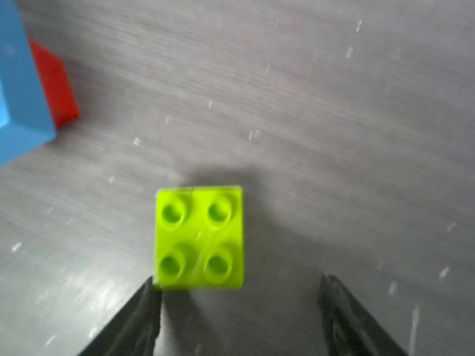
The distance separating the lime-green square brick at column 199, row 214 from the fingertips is 4 centimeters.
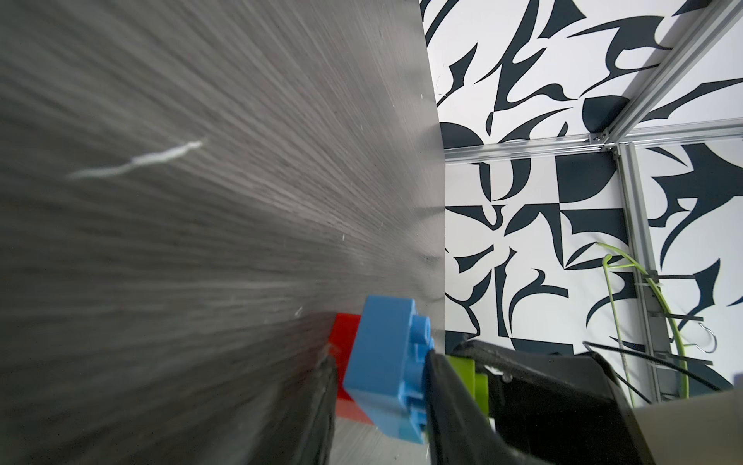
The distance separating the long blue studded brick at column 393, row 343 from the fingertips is 2 centimeters.
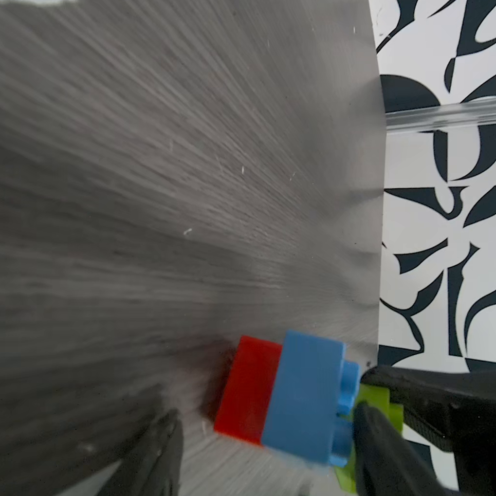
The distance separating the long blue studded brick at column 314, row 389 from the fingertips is 2 centimeters.
